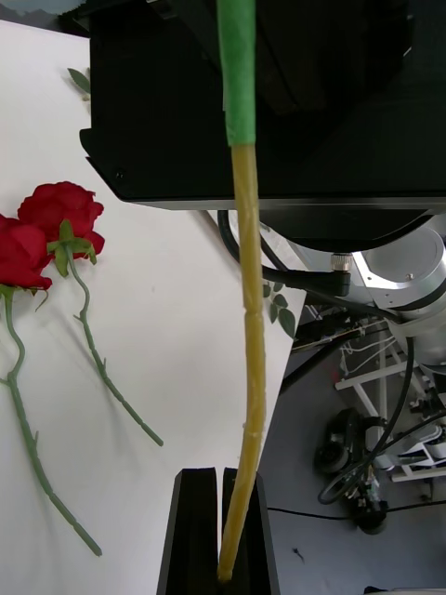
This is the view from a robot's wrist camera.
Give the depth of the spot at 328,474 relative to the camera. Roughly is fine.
I'd say 226 centimetres.
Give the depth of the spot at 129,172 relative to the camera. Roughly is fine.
I'd say 9 centimetres.
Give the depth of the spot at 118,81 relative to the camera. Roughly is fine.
I'd say 9 centimetres.
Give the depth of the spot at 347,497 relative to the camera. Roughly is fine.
I'd say 228 centimetres.
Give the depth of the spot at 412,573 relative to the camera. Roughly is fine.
I'd say 263 centimetres.
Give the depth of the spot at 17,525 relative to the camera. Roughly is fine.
I'd say 28 centimetres.
